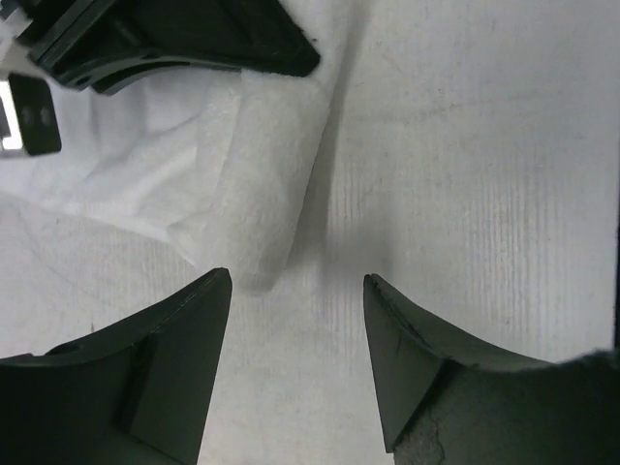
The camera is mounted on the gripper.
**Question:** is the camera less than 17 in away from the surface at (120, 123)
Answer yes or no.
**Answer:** Yes

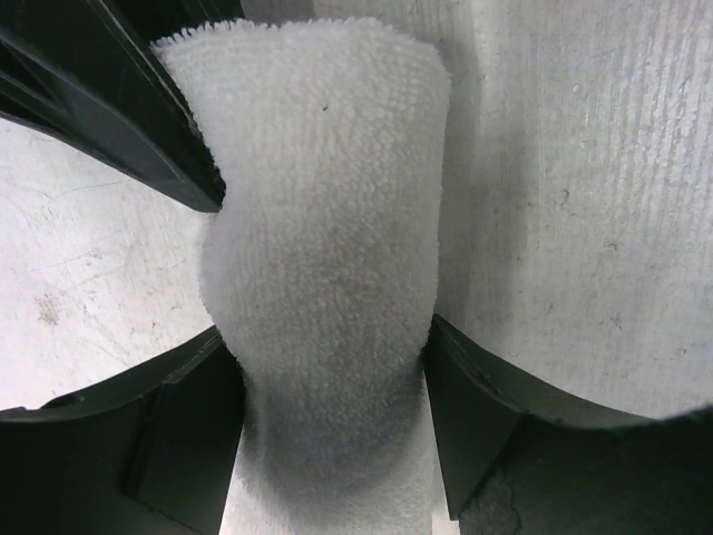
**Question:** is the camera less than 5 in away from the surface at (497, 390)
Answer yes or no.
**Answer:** Yes

